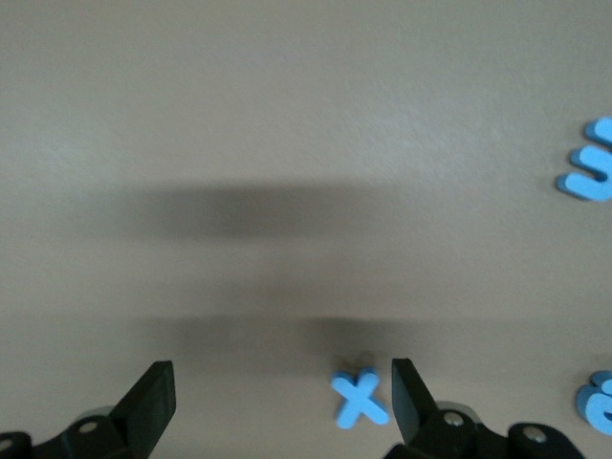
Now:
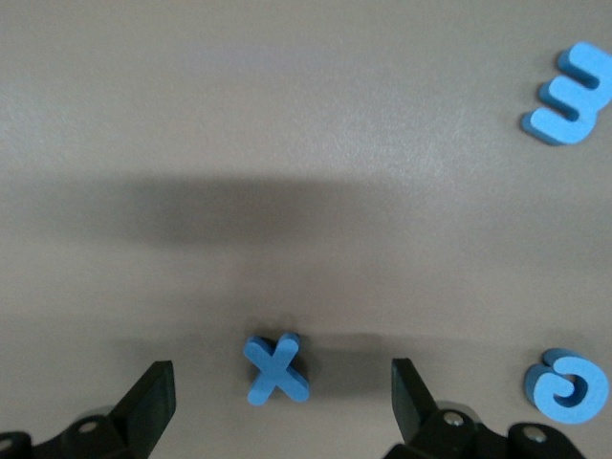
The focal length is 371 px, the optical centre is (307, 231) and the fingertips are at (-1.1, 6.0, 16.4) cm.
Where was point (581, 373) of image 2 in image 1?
out of view
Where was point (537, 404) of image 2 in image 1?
[589, 420]
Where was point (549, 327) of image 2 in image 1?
[594, 352]
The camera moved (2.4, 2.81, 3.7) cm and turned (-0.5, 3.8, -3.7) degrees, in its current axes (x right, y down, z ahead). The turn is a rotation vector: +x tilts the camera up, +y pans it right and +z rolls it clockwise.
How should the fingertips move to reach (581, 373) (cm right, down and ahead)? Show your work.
Same point in image 1: out of view, so can't triangulate
Depth by eye ≈ 16.2 cm
Right of the camera ≈ 12.1 cm
Down from the camera ≈ 6.3 cm
Offset = (right, down, depth) - fingertips = (12.1, 6.3, 16.2) - (-1.1, 6.0, 16.4) = (13.2, 0.3, -0.2) cm
Would the fingertips close on that exact spot? no
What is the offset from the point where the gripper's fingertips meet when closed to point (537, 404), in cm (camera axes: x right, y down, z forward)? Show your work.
Same point in image 1: (589, 420)
Lens distortion: small
Corrected for the turn = (589, 420) rotated by (0.5, -3.8, 3.7) degrees = (539, 424)
Disparity in y = 424 - 404 = 20 px
Pixels from centre = 424 - 231 = 193 px
Depth = (focal length × move down - pixels from centre × move ahead) / disparity = (371 × 2.81 - 193 × 3.7) / 20 = (1042.51 - 714.1) / 20 = 328.41 / 20 = 16.4 cm
Right of the camera = (x - centre x) × depth / focal length = (537 - 307) × 16.4 / 371 = 10.2 cm
Down from the camera = (y - centre y) × depth / focal length = (404 - 231) × 16.4 / 371 = 7.6 cm
Offset = (right, down, depth) - fingertips = (10.2, 7.6, 16.4) - (-1.1, 6.0, 16.4) = (11.3, 1.6, 0.0) cm
Would the fingertips close on that exact spot? no
